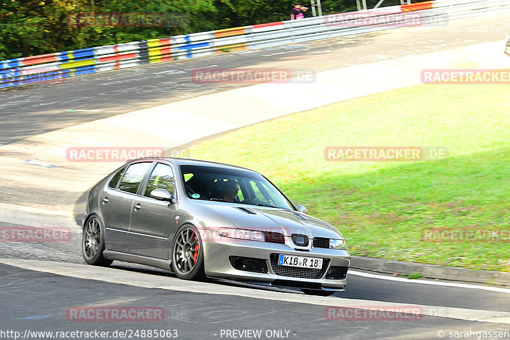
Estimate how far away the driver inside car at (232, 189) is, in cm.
1698.4
